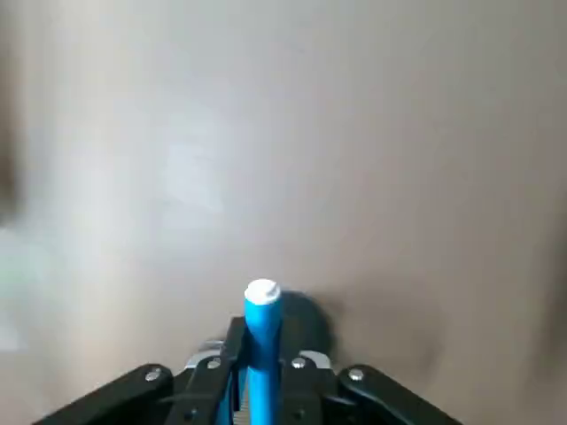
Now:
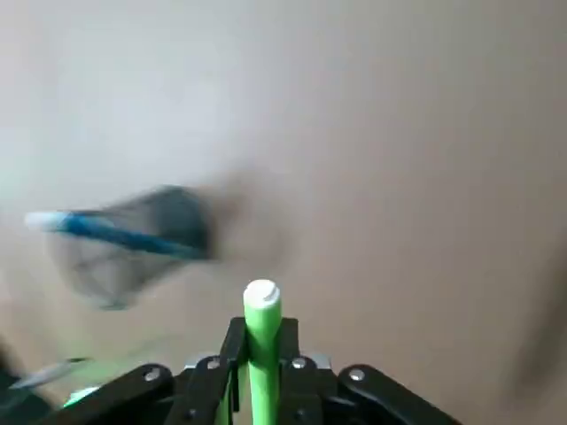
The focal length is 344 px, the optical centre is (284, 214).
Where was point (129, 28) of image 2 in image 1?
[259, 146]
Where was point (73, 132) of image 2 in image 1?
[173, 242]
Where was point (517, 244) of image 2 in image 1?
out of view
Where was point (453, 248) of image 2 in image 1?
out of view
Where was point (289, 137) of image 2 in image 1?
[457, 247]
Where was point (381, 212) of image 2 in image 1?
out of view
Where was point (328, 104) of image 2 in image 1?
[507, 216]
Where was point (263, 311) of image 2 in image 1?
moved
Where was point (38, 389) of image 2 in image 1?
out of view
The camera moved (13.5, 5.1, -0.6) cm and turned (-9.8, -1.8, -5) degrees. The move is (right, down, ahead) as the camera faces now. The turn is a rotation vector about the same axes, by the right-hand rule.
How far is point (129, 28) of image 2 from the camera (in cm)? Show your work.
Same point in image 1: (259, 146)
Lens distortion: small
Without the rotation = (259, 146) rotated by (9.8, 1.8, 5) degrees = (278, 81)
Disparity in x = 278 - 129 = 149 px
Pixels from centre = 278 - 284 = -6 px
Depth = (focal length * move right - pixels from centre * move ahead) / disparity = (344 * 13.5 - (-6) * (-0.6)) / 149 = (4644 - 3.6) / 149 = 4640.4 / 149 = 31.1 cm
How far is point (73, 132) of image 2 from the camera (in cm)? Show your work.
Same point in image 1: (173, 242)
Lens distortion: small
Without the rotation = (173, 242) rotated by (9.8, 1.8, 5) degrees = (185, 174)
Disparity in x = 185 - 73 = 112 px
Pixels from centre = 185 - 284 = -99 px
Depth = (focal length * move right - pixels from centre * move ahead) / disparity = (344 * 13.5 - (-99) * (-0.6)) / 112 = (4644 - 59.4) / 112 = 4584.6 / 112 = 40.9 cm
